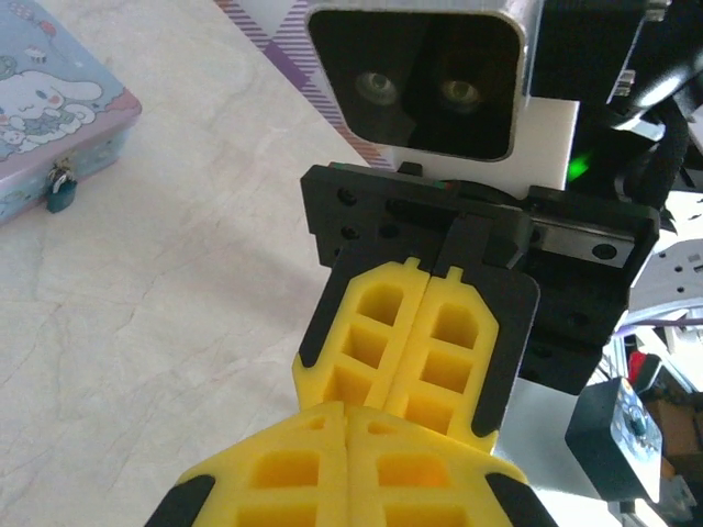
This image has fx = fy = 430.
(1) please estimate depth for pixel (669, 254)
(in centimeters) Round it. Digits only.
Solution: 38
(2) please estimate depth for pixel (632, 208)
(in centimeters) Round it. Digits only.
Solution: 12
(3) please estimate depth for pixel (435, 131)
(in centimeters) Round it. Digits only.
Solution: 10
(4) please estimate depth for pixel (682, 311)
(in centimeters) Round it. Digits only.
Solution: 38
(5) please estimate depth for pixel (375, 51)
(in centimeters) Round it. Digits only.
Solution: 8
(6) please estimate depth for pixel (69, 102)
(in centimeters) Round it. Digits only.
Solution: 34
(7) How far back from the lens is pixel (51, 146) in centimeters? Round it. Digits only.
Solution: 32
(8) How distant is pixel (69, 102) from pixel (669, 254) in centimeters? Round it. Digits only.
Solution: 52
